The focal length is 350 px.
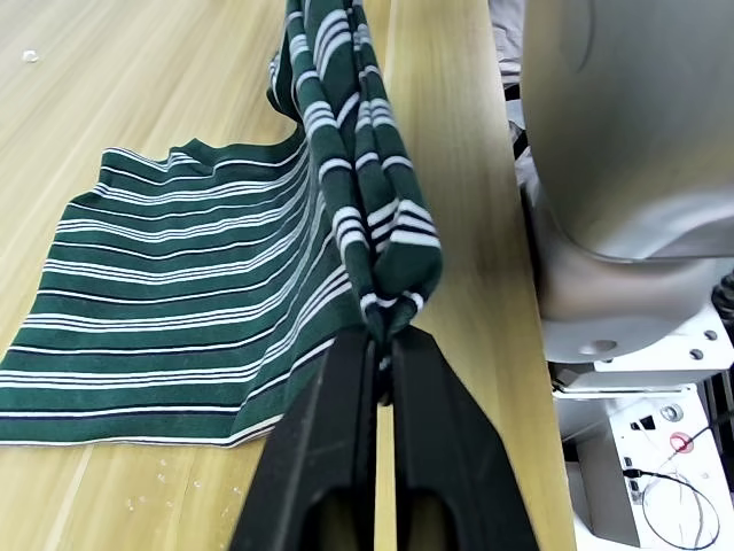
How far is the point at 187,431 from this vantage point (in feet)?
0.590

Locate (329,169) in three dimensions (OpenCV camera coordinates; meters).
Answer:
(-0.012, -0.037, 0.101)

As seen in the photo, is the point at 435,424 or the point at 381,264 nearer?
the point at 435,424

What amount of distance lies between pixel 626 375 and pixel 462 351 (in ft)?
0.573

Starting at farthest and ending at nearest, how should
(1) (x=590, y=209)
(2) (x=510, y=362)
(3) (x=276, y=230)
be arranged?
1. (3) (x=276, y=230)
2. (2) (x=510, y=362)
3. (1) (x=590, y=209)

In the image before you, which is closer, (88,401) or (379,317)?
(379,317)

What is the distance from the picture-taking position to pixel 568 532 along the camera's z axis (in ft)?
0.467

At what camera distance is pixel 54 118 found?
365mm

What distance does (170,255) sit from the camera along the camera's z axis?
24.3 cm

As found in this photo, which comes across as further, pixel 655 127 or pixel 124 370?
pixel 124 370

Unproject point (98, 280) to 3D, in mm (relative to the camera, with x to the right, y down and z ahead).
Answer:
(-182, -12, 231)

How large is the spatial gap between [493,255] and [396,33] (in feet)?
0.938

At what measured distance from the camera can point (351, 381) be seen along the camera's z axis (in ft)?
0.224

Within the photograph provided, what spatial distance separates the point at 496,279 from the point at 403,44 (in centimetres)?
28.0

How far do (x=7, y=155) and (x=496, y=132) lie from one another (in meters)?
0.472

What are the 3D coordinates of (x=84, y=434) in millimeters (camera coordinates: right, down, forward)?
(-150, 71, 180)

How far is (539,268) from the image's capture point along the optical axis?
20.7cm

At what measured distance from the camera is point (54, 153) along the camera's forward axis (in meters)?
0.333

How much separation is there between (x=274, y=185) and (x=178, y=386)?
0.513 ft

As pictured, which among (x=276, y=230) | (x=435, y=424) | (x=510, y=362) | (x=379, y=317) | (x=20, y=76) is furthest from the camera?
(x=20, y=76)

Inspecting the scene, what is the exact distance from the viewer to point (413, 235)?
0.084 meters

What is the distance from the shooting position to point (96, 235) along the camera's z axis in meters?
0.253

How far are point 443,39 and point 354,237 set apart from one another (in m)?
0.353
